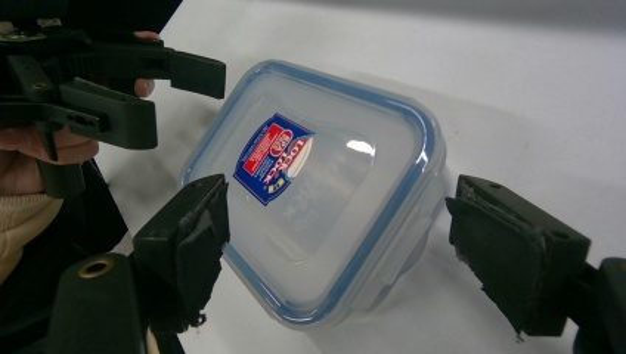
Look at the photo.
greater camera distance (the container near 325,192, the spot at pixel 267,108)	The spot at pixel 267,108.
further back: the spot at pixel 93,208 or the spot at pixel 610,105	The spot at pixel 93,208.
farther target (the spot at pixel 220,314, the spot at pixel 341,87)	The spot at pixel 220,314.
